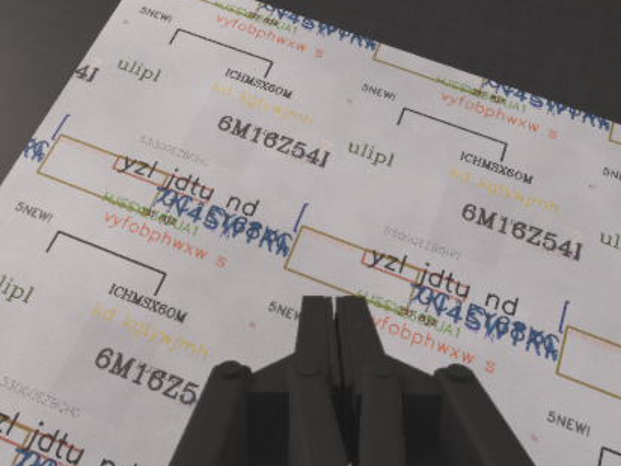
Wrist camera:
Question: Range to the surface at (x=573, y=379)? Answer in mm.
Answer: Somewhere near 197 mm.

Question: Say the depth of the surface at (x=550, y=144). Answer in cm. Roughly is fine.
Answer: Somewhere near 23 cm.

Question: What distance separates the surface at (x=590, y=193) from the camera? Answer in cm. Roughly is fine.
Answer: Somewhere near 22 cm.

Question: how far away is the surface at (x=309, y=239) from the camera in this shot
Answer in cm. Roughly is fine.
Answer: Around 21 cm.

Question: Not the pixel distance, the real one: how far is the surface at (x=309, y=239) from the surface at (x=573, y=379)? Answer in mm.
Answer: Around 90 mm, point to point.

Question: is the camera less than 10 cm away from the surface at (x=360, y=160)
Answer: no

